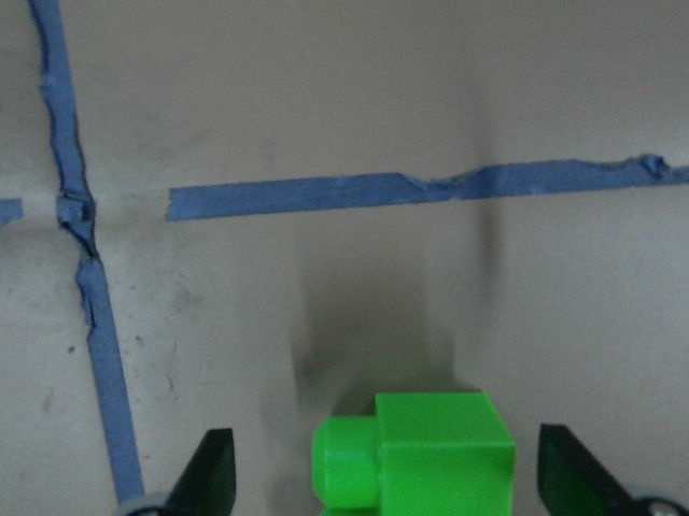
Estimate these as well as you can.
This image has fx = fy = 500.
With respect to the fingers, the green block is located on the right.
